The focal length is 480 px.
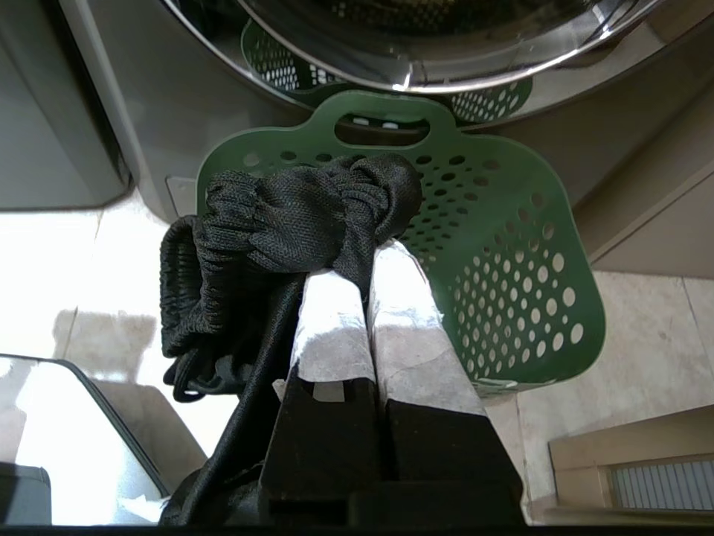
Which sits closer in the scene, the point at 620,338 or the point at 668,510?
the point at 668,510

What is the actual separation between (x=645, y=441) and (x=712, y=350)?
44.4 centimetres

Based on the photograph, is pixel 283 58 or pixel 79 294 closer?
pixel 283 58

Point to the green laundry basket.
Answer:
[512, 245]

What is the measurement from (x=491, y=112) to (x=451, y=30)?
95mm

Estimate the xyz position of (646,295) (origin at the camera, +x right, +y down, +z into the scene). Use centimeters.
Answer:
(51.5, 4.8, 90.7)

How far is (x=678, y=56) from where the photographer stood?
0.485m

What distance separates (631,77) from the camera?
19.72 inches

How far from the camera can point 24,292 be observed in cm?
68.9

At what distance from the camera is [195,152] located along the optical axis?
596 millimetres

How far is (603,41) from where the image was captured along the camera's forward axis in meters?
0.439

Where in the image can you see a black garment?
[288, 216]

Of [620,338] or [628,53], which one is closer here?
[628,53]

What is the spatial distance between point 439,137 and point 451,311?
1.034 feet

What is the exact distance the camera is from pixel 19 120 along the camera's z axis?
0.568 meters

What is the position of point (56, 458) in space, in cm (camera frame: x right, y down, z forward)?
(-26.4, 16.7, 40.4)

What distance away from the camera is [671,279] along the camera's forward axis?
92.4 cm

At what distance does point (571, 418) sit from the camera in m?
0.764

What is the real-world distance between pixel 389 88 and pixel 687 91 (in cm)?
32.3
